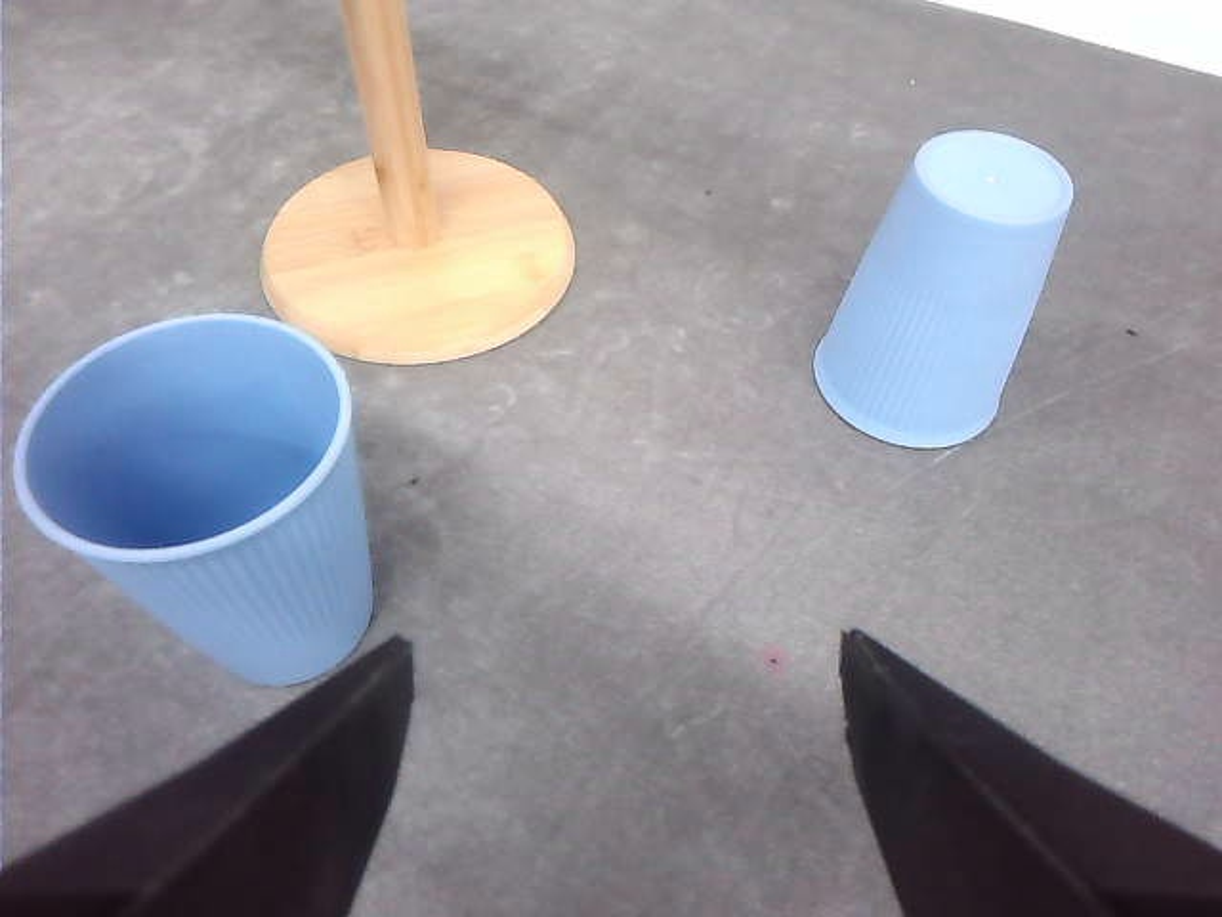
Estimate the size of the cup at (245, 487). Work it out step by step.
True span ≈ 10.8 cm
Opposite edges: (79, 361), (371, 583)
Span in pixels = √((371 - 79)² + (583 - 361)²) = 367 px
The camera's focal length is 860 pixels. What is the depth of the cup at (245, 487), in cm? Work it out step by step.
Depth = focal length · true span / span in pixels = 860 · 10.8 / 367 = 25.3 cm
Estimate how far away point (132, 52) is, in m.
0.541
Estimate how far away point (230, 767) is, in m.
0.087
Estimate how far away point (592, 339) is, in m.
0.406
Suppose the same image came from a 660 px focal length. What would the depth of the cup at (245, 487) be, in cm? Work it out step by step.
Depth = focal length · true span / span in pixels = 660 · 10.8 / 367 = 19.4 cm
